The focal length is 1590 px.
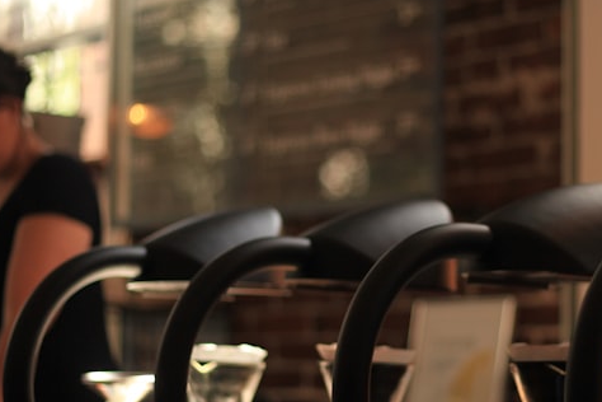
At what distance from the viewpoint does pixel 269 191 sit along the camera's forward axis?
477 centimetres

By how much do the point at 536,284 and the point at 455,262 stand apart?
128 mm

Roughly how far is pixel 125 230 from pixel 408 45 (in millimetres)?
1367

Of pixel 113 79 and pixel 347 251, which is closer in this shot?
pixel 347 251

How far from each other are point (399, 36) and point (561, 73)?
55cm

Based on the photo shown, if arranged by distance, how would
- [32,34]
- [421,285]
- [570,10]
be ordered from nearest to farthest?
[421,285], [570,10], [32,34]

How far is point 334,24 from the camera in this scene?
460cm

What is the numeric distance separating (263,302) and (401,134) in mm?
711

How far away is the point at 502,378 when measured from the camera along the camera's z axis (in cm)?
401

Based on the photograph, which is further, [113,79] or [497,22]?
[113,79]

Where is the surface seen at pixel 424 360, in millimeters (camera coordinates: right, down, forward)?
(325, 419, 4157)

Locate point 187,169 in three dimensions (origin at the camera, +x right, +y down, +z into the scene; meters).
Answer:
(-0.36, -0.10, 5.08)

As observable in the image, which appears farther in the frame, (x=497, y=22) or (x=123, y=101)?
(x=123, y=101)

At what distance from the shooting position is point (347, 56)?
4.55 m

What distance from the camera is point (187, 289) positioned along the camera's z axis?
1.54 m

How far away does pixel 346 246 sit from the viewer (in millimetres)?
1600

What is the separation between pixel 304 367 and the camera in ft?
15.2

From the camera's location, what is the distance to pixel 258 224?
1.86 meters

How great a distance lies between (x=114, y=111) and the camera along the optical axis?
5379mm

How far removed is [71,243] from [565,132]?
1.52 metres

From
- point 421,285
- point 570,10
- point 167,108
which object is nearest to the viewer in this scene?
point 421,285

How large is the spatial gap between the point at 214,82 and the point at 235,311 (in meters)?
0.72

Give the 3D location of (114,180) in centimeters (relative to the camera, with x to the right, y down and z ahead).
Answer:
(-62, -7, 532)
